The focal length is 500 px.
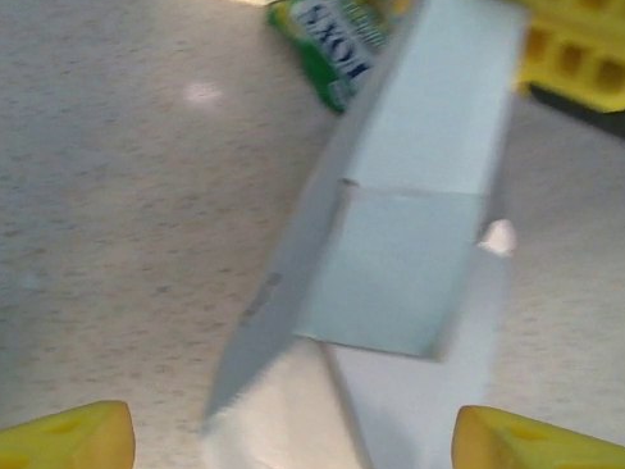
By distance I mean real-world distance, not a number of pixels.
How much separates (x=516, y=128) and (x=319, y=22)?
0.663ft

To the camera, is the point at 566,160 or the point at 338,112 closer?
the point at 338,112

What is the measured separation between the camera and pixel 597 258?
415mm

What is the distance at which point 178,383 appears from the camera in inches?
10.48

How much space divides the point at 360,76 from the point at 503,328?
219 mm

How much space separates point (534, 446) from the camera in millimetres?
74

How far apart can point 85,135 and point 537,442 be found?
1.056ft

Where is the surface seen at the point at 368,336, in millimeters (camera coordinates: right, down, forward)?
(9, 16, 79)

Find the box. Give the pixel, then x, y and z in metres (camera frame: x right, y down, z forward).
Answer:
(401,237), at (0.016, 0.001, 0.090)

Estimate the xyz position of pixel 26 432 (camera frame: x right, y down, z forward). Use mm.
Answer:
(-44, 31, 74)

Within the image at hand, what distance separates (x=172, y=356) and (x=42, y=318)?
2.85 inches

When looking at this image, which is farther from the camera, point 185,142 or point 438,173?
point 185,142

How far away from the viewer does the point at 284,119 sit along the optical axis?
15.05 inches

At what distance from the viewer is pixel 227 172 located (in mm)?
343

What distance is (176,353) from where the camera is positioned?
10.78 inches

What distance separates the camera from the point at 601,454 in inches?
2.83

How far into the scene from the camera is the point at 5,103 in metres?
0.31

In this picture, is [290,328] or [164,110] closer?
[290,328]
